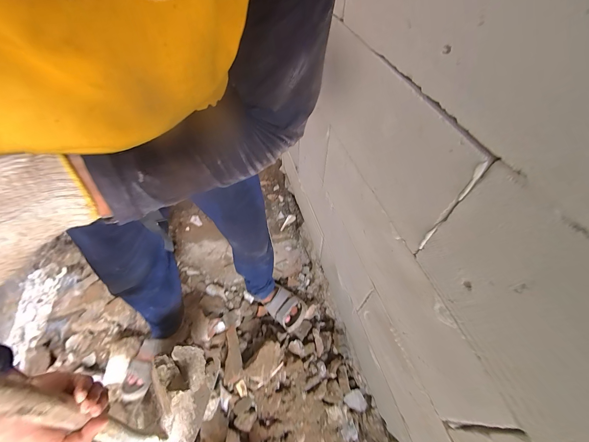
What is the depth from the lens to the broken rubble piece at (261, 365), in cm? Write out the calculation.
Edge pixels: (280, 346), (246, 384)
Real span across the line of sight ~ 16.8 cm
Span in pixels = sqrt((280 - 246)**2 + (384 - 346)**2) = 51 px
Focal length ~ 250 px
Distance = focal length * real span / span in pixels = 250 * 16.8 / 51 = 82.4 cm
